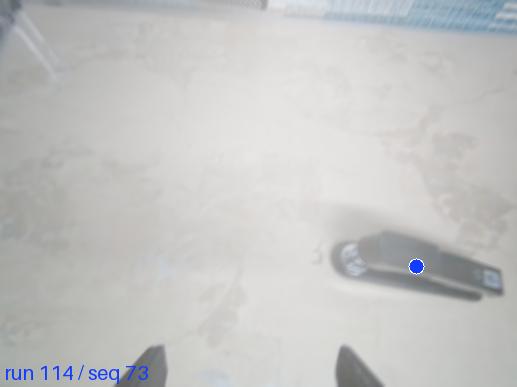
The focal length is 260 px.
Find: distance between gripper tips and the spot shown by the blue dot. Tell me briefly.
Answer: Estimated at 18.2 cm.
